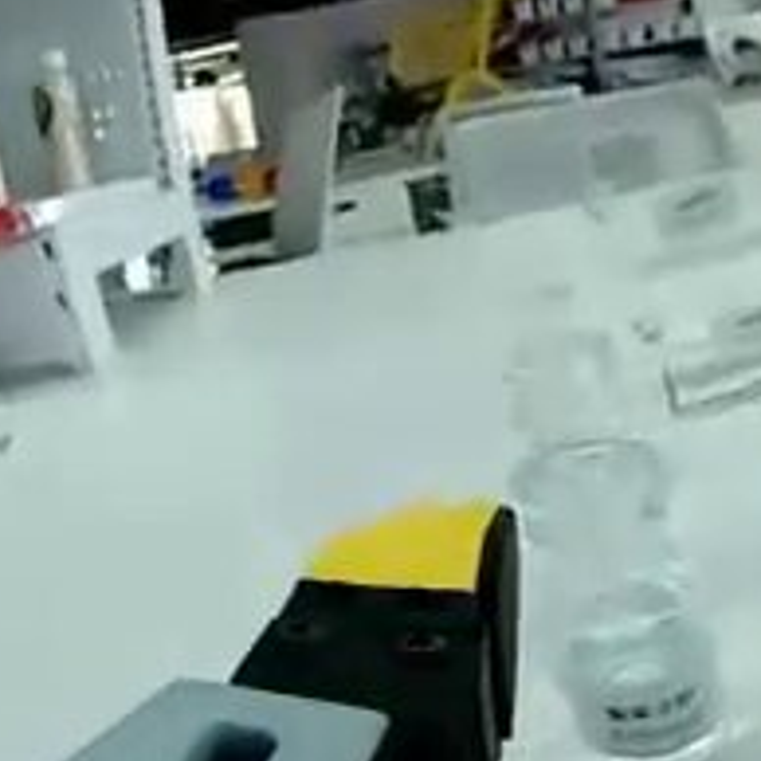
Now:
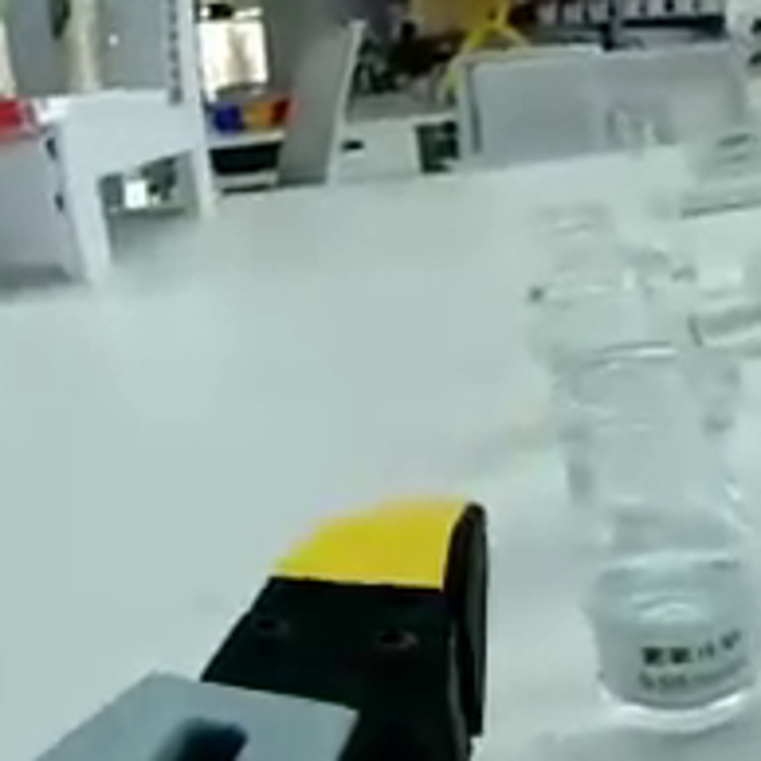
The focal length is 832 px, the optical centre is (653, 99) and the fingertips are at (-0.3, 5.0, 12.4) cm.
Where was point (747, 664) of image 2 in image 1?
[704, 718]
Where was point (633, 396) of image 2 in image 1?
[569, 496]
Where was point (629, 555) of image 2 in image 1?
[589, 626]
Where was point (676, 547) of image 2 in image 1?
[630, 616]
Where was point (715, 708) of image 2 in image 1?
[682, 753]
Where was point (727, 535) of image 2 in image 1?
[675, 603]
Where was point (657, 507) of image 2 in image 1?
[606, 586]
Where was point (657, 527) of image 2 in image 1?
[609, 602]
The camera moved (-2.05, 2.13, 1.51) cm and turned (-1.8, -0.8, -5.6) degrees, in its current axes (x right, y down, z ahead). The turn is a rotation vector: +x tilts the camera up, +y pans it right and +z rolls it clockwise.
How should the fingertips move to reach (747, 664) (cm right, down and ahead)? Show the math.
Match in image 1: (704, 718)
Lens distortion: too large to triangulate
Estimated depth ~ 15.7 cm
Right of the camera ~ 2.1 cm
Down from the camera ~ 12.9 cm
From the fingertips = (right, down, depth) - fingertips = (2.1, 12.9, 15.7) - (-0.3, 5.0, 12.4) = (2.4, 7.9, 3.3) cm
Between the fingers? no
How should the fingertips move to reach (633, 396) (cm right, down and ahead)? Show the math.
Match in image 1: (569, 496)
Lens distortion: too large to triangulate
Estimated depth ~ 16.5 cm
Right of the camera ~ -0.4 cm
Down from the camera ~ 6.2 cm
From the fingertips = (right, down, depth) - fingertips = (-0.4, 6.2, 16.5) - (-0.3, 5.0, 12.4) = (-0.1, 1.2, 4.1) cm
Between the fingers? no
